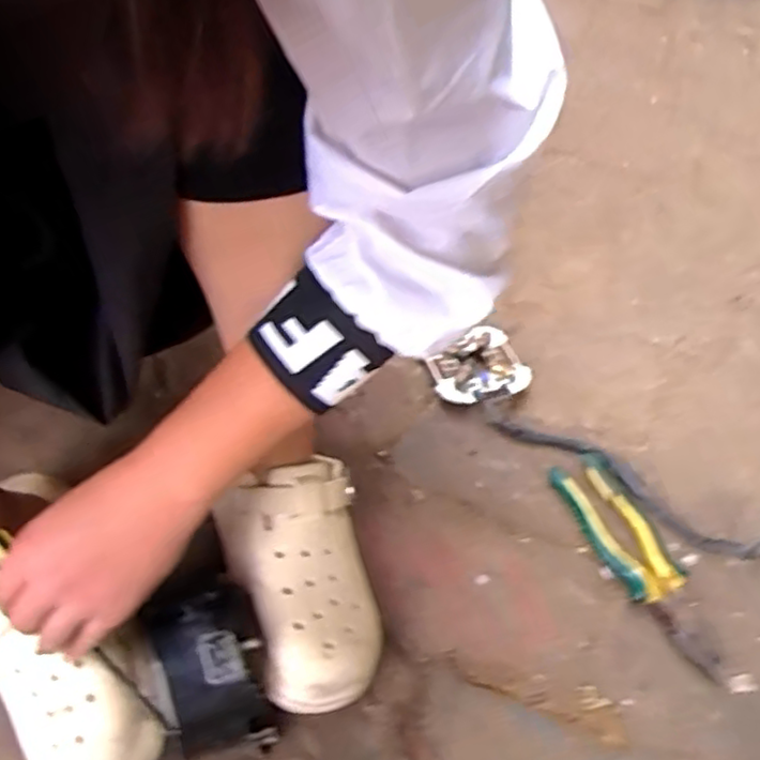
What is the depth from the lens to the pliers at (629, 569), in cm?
57.1
